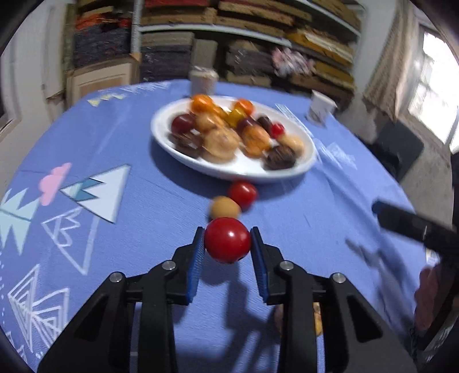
1. Laying a cloth over one half of the frame, right or left, which half leaves the paper cup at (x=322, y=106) uncovered?
A. right
B. left
B. left
2. Would `dist(the red tomato at (x=227, y=238)) > dist(the paper cup)` evaluate to true, with dist measured from the camera?
A. no
B. yes
A. no
3. If the paper cup gets towed away from the middle of the image, which side goes last, right or left?
A. right
B. left
B. left
4. Does a band rising from the image's bottom edge touch the red tomato at (x=227, y=238) before it touches the paper cup?
A. no
B. yes
B. yes
5. Treated as a south-up map, would the red tomato at (x=227, y=238) lie to the north of the paper cup?
A. no
B. yes
B. yes
